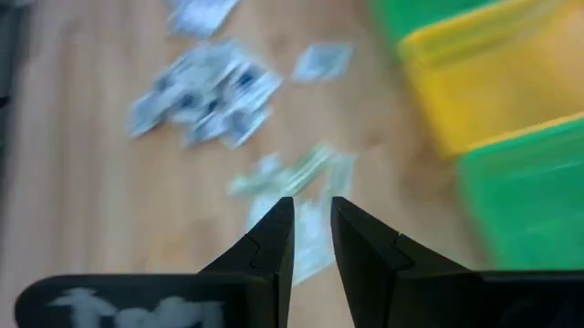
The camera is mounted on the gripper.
The green bin located at (522, 173) — how far ahead of the fingertips along the approach axis (centimetres)? Round it. Tell me briefly.
13 cm from the fingertips.
Forward distance along the approach axis, fingertips to the yellow bin located at (494, 60) (centimetres)? Round it. Tell me briefly.
21 cm in the pointing direction.
Lateral offset, tool tip to the green bin located at (522, 173) (centimetres)? Round it. Tell me briefly.
Roughly 18 cm right for the green bin located at (522, 173).
Left or right: which way must the jaws travel to line up with the yellow bin located at (494, 60)? Tell me briefly.
Right, as far as I can tell.
In the wrist camera, up or down from the end effector centerline, how far is the yellow bin located at (494, 60) (centimetres)? Round it. Tell me briefly.
Around 5 cm up, I think.
